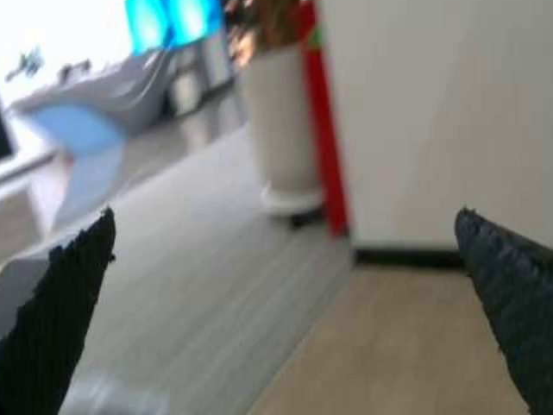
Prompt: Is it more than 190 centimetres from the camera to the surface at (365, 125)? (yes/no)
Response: no

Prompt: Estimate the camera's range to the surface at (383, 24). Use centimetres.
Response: Somewhere near 93.6 centimetres.

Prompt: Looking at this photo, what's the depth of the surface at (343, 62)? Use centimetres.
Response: 101.3 centimetres, roughly.

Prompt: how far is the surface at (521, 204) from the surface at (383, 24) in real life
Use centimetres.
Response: Around 40.7 centimetres.

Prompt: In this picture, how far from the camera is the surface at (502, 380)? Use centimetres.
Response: About 70.6 centimetres from the camera.

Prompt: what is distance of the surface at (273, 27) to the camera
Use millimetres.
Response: The camera is 1455 millimetres from the surface at (273, 27).

